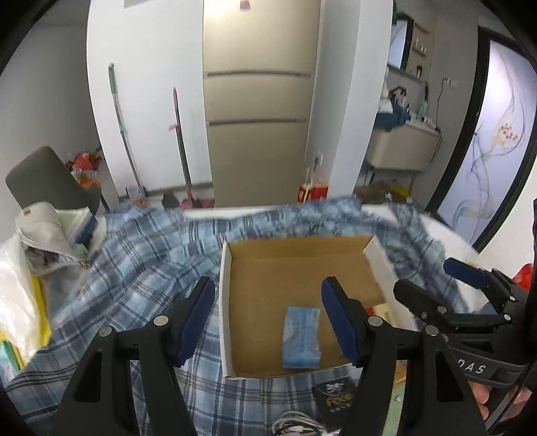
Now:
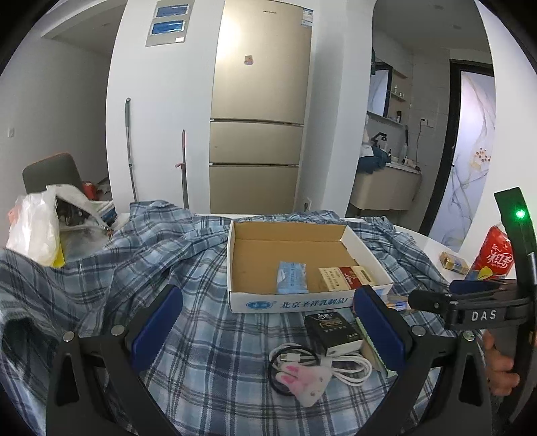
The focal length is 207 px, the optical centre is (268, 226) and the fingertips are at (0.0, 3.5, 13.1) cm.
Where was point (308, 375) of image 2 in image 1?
out of view
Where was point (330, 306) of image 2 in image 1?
[343, 369]
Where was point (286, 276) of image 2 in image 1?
[294, 333]
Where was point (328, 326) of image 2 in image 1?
[335, 404]
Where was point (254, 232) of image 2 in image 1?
[254, 250]
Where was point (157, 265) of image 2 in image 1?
[141, 322]
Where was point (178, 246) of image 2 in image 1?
[162, 280]
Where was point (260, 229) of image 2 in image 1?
[264, 248]
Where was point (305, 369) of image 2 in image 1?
out of view
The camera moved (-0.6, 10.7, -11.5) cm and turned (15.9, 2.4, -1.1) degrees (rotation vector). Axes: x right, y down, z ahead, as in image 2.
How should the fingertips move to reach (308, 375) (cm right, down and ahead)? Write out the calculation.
Match in image 1: out of view, so can't triangulate
Depth ≈ 15.4 cm
Right of the camera ≈ 3.8 cm
Down from the camera ≈ 14.0 cm
Offset = (right, down, depth) − fingertips = (3.8, 14.0, 15.4) − (0.0, 3.5, 13.1) = (3.8, 10.5, 2.3) cm
Between the fingers? no
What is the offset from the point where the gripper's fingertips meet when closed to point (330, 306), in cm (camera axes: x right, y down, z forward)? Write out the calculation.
Match in image 1: (343, 369)
Lens distortion: too large to triangulate
Depth ≈ 26.0 cm
Right of the camera ≈ 8.5 cm
Down from the camera ≈ 11.0 cm
Offset = (right, down, depth) − fingertips = (8.5, 11.0, 26.0) − (0.0, 3.5, 13.1) = (8.5, 7.5, 12.9) cm
Between the fingers? no
